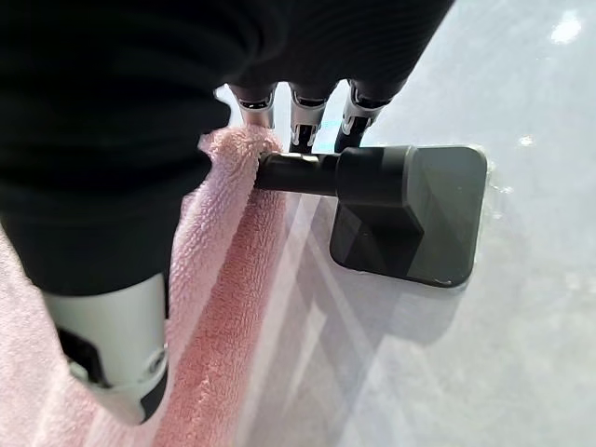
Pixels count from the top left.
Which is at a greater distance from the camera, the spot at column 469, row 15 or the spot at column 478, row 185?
the spot at column 469, row 15
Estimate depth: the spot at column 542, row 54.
212 millimeters
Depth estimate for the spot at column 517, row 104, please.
212 millimeters
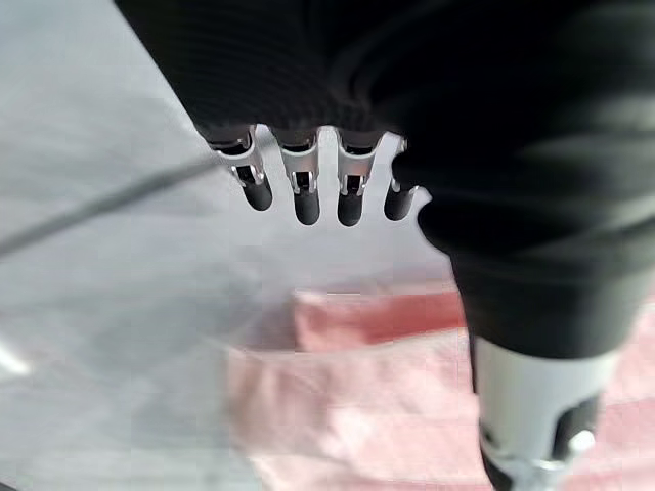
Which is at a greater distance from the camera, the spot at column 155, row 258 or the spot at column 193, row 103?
the spot at column 155, row 258
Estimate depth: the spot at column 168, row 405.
429 millimeters
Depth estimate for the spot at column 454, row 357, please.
261 millimeters
